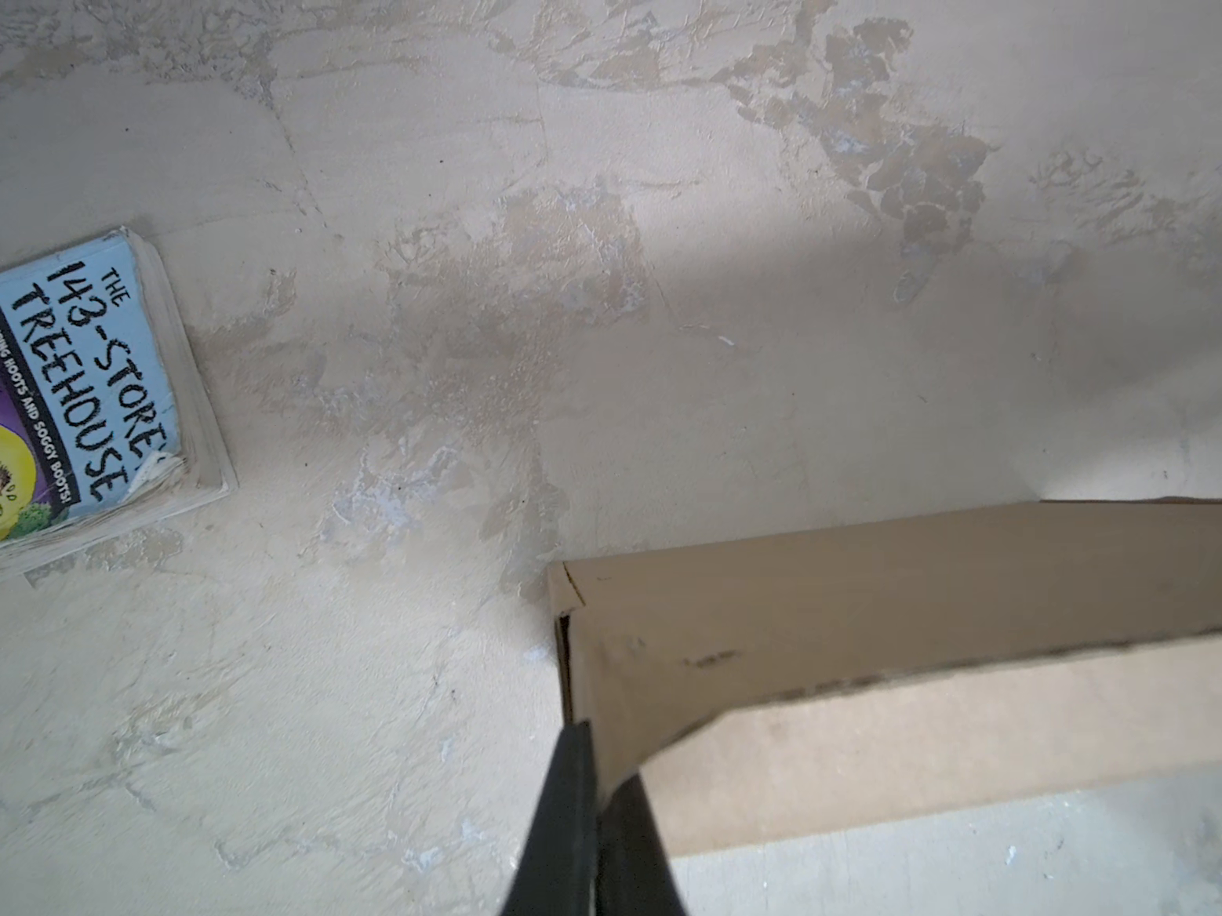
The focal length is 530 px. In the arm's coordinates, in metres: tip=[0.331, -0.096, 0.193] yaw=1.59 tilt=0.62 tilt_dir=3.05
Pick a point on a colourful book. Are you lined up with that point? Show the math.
Colourful book: at (23, 408)
Where the gripper would land, going straight down: (559, 617)
Error right in the picture: about -0.241 m
Error up in the picture: about 0.094 m
Picture right, in the arm's axes = (cos(yaw), sin(yaw)) = (cos(1.59), sin(1.59)) = (-0.019, 1.000)
Picture up, in the arm's axes = (-sin(yaw), cos(yaw)) = (-1.000, -0.019)
Move = error right * picture right + error up * picture up = -0.241 * (-0.019, 1.000) + 0.094 * (-1.000, -0.019) = (-0.089, -0.243) m
New position = tip + move = (0.331, -0.096) + (-0.089, -0.243) = (0.242, -0.339) m
Distance to move = sqrt((-0.089)^2 + (-0.243)^2) = 0.259 m
Lined up (within 0.02 m)? 0.259 >= 0.02, so no
